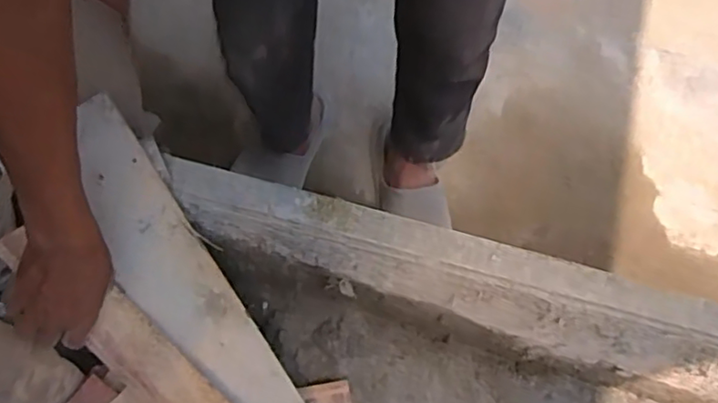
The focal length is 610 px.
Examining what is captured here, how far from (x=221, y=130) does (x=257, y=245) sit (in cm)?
43.5

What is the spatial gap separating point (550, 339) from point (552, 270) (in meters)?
0.153

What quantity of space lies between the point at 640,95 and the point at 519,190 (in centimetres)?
28.5

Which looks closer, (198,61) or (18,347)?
(18,347)

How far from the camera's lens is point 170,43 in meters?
1.072

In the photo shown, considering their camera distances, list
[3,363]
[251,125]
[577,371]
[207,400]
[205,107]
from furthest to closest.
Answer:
1. [205,107]
2. [251,125]
3. [577,371]
4. [207,400]
5. [3,363]

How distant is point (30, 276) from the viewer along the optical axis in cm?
49.0

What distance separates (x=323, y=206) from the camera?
661 mm

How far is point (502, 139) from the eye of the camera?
1.104m

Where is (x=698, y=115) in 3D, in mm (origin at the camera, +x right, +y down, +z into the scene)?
(586, -151, 1161)

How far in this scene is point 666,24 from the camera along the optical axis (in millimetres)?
1228

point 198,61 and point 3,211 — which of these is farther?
point 198,61

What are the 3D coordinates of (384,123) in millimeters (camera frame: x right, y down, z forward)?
(35, -130, 1040)

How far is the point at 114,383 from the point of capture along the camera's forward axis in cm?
63.0

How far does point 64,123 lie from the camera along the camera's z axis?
1.307ft

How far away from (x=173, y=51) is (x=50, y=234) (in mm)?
686

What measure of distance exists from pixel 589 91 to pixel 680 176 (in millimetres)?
206

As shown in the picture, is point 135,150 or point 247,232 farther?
point 247,232

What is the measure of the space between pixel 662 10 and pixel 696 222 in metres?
0.426

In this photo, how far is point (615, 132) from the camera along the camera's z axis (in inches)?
43.89

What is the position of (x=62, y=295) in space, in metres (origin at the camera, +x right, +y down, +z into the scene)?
(-0.258, 0.081, 0.502)

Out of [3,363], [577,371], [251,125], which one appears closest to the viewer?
[3,363]

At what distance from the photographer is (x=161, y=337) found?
62.5 centimetres
